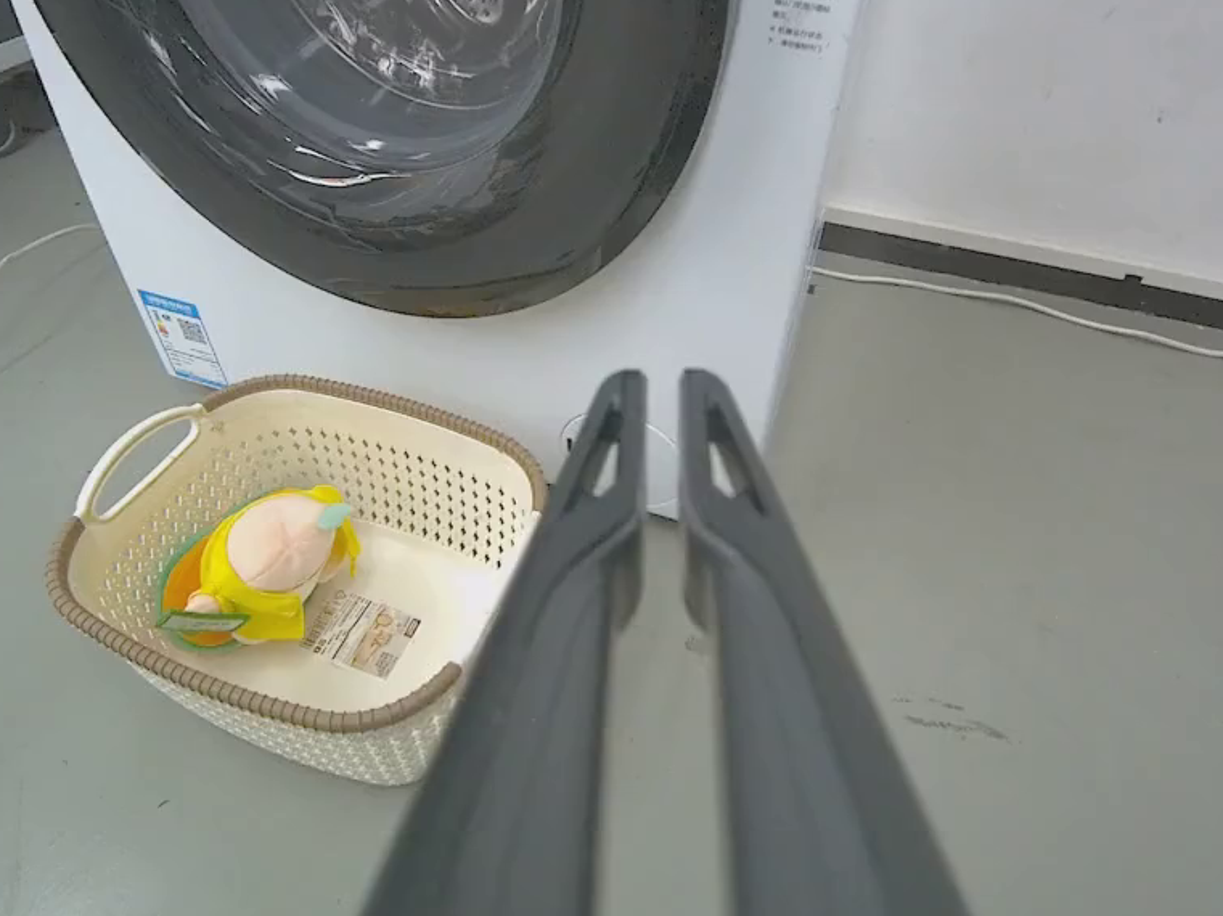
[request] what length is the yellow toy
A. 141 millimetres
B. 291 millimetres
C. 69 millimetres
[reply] A
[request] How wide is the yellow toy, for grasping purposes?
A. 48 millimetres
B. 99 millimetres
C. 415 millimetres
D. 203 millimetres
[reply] B
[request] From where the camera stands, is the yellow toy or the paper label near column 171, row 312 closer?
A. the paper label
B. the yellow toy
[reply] B
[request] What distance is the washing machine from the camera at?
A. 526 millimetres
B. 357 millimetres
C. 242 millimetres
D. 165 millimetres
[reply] A
